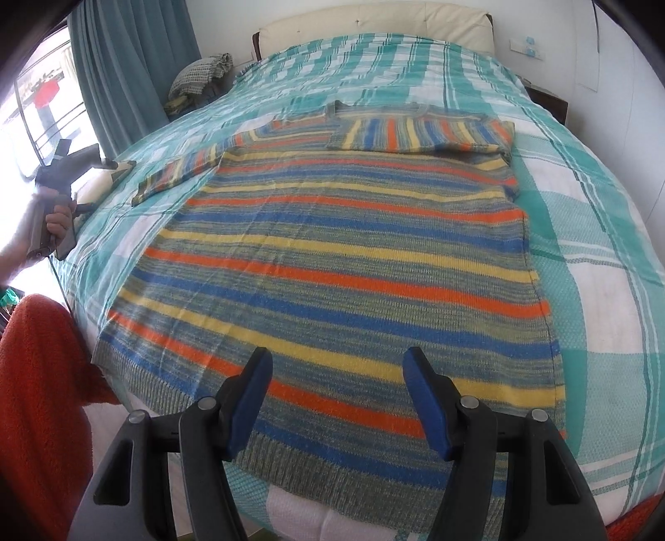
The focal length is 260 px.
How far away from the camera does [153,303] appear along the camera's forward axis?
7.34 inches

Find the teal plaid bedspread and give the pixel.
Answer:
[602,249]

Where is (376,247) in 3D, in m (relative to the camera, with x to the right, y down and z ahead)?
(0.028, -0.027, 0.174)

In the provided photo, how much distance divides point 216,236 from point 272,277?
91mm

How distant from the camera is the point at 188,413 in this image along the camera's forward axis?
62mm

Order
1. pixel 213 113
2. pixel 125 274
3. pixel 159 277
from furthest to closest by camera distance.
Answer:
pixel 213 113, pixel 125 274, pixel 159 277

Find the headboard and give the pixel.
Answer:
(374, 29)

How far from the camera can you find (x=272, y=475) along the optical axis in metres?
0.11

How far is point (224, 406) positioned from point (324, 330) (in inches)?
3.21

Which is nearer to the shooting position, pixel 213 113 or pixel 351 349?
pixel 351 349

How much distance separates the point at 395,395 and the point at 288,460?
66 mm

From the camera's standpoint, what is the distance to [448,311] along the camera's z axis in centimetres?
13.6

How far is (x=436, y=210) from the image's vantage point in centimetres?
18.9

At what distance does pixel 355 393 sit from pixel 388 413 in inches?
0.79

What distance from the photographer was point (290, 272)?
17.3 cm

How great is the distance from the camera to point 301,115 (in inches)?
16.44

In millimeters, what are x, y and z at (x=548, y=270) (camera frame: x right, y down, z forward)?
(153, -11, 137)

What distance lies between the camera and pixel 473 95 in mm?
397

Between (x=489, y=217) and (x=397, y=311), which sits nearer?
(x=397, y=311)
